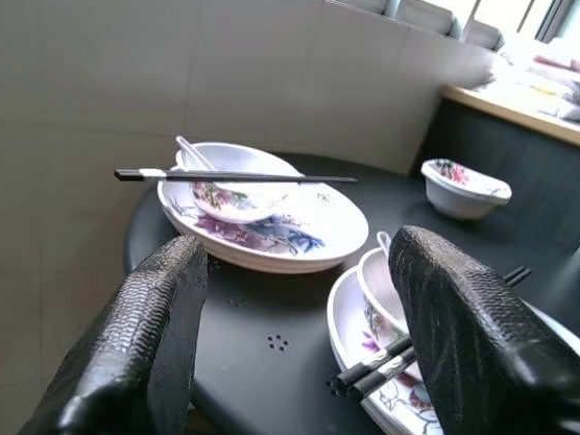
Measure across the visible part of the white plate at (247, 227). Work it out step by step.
Real size: about 19.2 cm
Edges: (175, 226), (368, 229)
Size in the image = sqrt((368 - 175)^2 + (229 - 226)^2) = 193 px
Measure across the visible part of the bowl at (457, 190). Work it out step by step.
Real size: about 10.3 cm
Edges: (426, 178), (494, 206)
Size in the image = sqrt((494 - 426)^2 + (206 - 178)^2) = 74 px
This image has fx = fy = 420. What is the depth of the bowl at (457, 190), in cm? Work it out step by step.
Depth = focal length * real size / size in the image = 420 * 10.3 / 74 = 58.5 cm
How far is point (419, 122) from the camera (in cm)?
87.0
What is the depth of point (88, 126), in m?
0.57
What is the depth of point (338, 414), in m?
0.26
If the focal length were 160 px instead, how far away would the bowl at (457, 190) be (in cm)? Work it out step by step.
Depth = focal length * real size / size in the image = 160 * 10.3 / 74 = 22.3 cm
